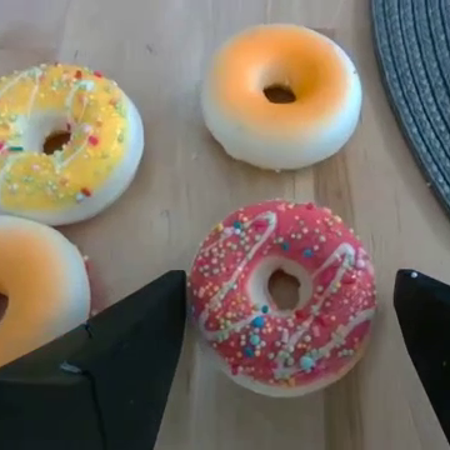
Give the two-axis move, ignoring depth, that centers the gripper on the orange donut seen at (280, 93). Answer: Left 0.5 centimeters, then up 4.9 centimeters
Find: distance between gripper tips and the pink sprinkled donut seen at (283, 294). Answer: 0.8 centimeters
Does the TCP fall short of the orange donut seen at (280, 93) after 2 centimeters along its heading? Write 1 for yes and 0 for no. Answer: 1
